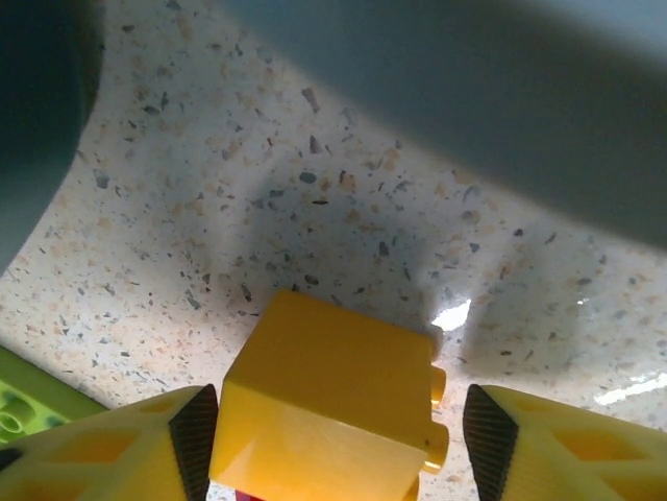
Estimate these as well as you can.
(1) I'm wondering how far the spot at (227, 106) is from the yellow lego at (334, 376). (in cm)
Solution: It comes to 5.7 cm.
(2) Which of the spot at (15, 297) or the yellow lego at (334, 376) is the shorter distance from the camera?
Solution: The yellow lego at (334, 376) is closer to the camera.
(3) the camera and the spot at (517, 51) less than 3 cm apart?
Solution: No.
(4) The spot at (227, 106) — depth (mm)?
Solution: Looks like 82 mm.
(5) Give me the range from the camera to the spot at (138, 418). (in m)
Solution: Roughly 0.073 m.
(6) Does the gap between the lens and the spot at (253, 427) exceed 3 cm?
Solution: Yes.
